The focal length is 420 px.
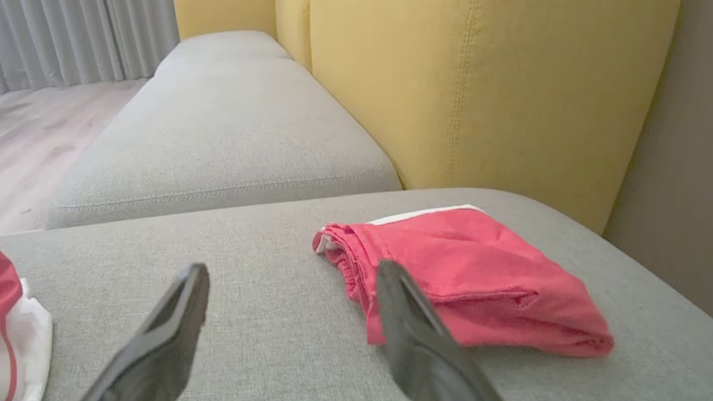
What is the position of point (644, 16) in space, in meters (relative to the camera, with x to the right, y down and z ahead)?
(0.345, -0.221, 0.572)

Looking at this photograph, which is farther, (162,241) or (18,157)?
(18,157)

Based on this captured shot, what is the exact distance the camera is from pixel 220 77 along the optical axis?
1123mm

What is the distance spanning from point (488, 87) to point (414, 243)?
0.36 meters

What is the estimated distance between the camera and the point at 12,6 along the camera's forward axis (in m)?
2.92

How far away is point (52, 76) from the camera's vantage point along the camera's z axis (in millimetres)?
3181

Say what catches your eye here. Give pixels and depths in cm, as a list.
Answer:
- yellow backrest (488, 49): 54.9 cm

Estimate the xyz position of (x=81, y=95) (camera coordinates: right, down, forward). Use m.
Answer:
(-2.020, -0.792, 2.832)

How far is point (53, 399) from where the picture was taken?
0.661 ft

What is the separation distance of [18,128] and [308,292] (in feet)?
8.73

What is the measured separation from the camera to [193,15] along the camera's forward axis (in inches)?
99.54

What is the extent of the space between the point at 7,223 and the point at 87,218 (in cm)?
95.8

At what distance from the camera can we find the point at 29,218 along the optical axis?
1177mm

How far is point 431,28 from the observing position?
594mm

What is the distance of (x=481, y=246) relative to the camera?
10.85 inches

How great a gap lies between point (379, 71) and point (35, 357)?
27.58 inches

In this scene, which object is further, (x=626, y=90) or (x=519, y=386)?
(x=626, y=90)

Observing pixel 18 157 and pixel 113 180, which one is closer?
pixel 113 180
